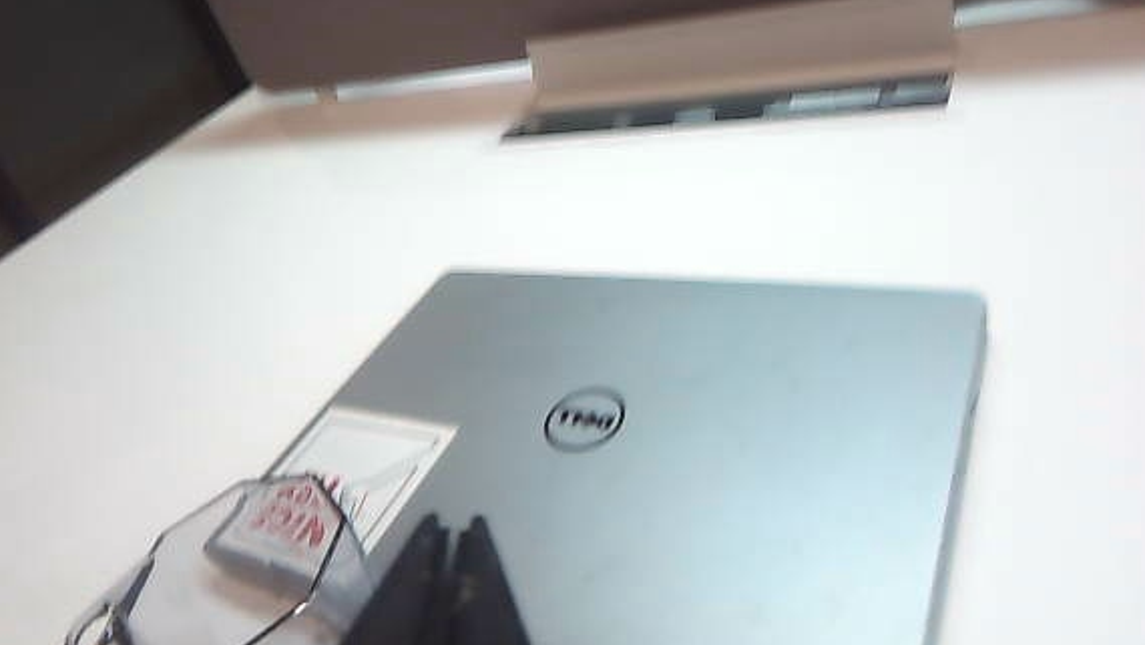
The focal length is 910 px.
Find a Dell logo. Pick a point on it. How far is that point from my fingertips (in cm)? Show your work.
Where the fingertips would meet: at (456, 553), depth ≈ 9.6 cm
Dell logo: at (585, 418), depth ≈ 43.8 cm
Ahead = object depth - fingertip depth = 43.8 - 9.6 = 34.2 cm
Right of the fingertips ≈ 3.0 cm
Down from the fingertips ≈ 6.9 cm
Distance = √(ahead² + right² + down²) = √(34.2² + 3.0² + 6.9²) = 35.0 cm
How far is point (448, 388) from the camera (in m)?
0.491
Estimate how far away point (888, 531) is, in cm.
33.6
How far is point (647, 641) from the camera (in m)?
0.328
